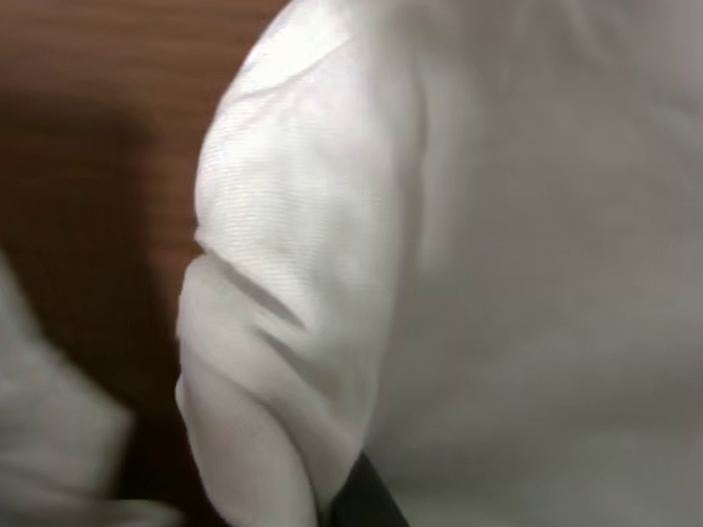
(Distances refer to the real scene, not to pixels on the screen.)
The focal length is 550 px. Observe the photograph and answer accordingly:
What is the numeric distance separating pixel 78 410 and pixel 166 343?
2.1 cm

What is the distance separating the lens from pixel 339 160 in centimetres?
10.6

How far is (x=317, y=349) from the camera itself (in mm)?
103

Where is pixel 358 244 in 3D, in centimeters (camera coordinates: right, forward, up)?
(0.1, 10.7, 0.4)

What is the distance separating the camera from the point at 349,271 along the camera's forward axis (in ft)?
0.347

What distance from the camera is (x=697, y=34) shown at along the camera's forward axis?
0.110 meters

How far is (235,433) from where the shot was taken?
96mm

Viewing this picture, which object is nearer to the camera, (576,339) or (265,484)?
(265,484)

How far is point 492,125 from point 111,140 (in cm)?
7.9

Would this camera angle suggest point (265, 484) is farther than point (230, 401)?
No

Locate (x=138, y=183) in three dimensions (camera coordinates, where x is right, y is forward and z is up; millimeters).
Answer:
(-45, 112, 17)

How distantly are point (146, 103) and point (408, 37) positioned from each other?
0.056 m

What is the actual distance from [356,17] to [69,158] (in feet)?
0.222

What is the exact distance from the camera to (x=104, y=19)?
0.392ft

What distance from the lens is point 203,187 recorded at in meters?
0.104

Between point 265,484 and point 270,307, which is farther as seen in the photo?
point 270,307

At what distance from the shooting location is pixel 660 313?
101mm

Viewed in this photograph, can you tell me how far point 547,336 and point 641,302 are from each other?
18 mm

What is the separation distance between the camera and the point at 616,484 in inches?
3.80

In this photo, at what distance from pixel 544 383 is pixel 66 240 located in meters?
0.100

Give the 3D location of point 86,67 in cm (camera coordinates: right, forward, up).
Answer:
(-5.9, 11.8, 4.4)
